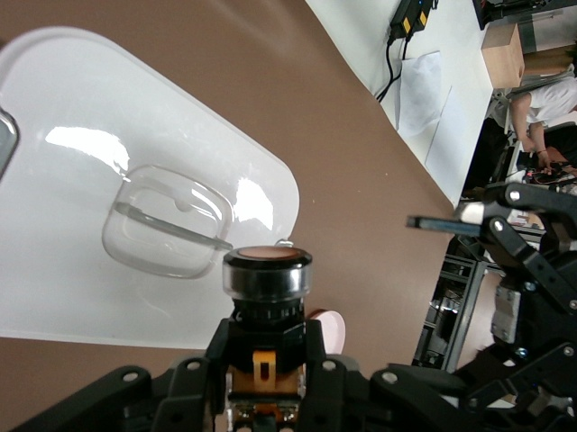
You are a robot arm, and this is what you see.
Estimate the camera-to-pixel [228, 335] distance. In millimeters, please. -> Looks like 141 millimetres.
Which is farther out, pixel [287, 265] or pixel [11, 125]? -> I think pixel [11, 125].
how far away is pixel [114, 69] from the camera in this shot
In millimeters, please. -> Close to 269 millimetres.
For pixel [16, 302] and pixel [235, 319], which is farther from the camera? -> Pixel [16, 302] lies farther out.
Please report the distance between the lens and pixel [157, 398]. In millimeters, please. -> 108 millimetres or so.
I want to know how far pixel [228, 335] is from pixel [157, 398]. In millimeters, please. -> My estimate is 38 millimetres.
